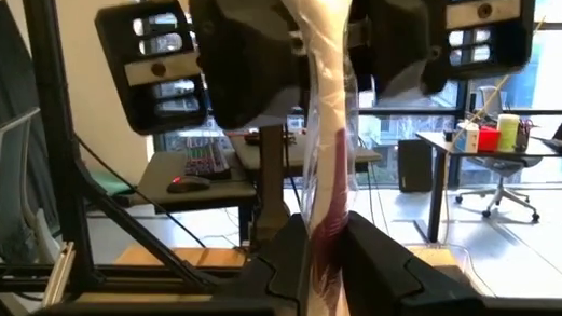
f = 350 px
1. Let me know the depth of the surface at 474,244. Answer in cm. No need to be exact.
265 cm
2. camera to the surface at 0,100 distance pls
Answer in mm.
2426 mm
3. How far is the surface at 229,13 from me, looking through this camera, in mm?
133 mm
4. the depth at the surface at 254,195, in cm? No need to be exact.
105 cm
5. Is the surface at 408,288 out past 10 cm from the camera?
No
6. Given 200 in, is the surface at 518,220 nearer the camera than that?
Yes
